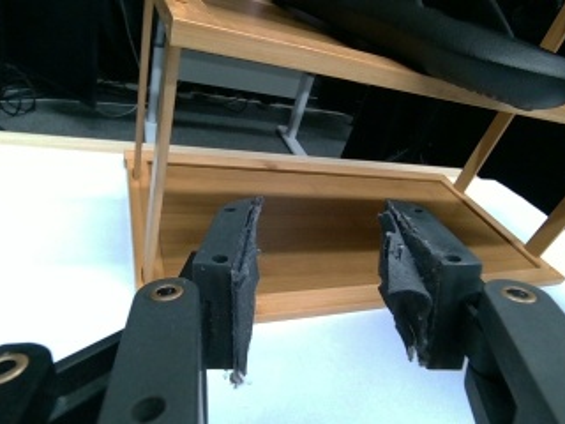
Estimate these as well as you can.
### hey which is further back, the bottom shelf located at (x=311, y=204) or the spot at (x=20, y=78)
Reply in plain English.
I'd go with the spot at (x=20, y=78).

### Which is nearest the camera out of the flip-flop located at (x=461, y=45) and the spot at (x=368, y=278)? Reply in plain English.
The nearer one is the flip-flop located at (x=461, y=45).

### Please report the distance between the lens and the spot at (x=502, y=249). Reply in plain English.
Maybe 0.462 m.

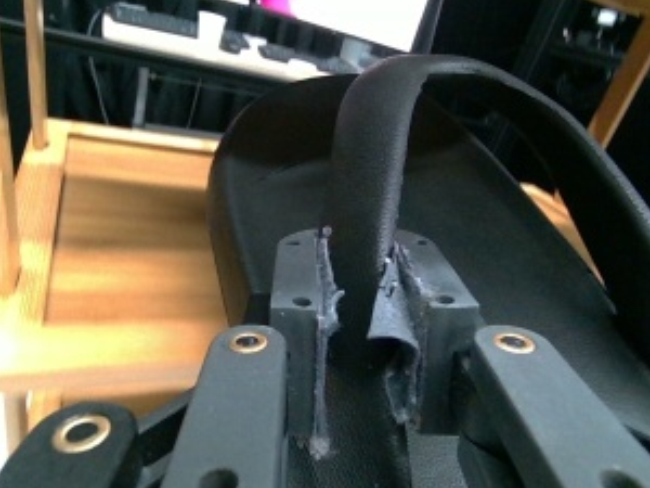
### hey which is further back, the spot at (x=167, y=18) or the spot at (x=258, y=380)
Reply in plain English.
I'd go with the spot at (x=167, y=18).

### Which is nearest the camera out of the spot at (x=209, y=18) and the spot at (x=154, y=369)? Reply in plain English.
The nearer one is the spot at (x=154, y=369).

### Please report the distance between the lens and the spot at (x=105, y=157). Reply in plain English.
Maybe 0.280 m.

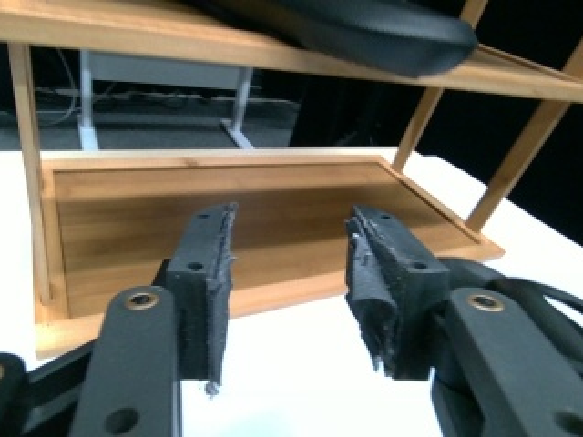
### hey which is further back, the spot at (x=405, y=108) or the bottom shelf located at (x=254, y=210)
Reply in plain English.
I'd go with the spot at (x=405, y=108).

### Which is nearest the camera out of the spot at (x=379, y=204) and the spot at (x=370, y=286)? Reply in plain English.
The nearer one is the spot at (x=370, y=286).

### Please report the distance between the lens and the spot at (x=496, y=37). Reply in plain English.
Maybe 1.262 m.

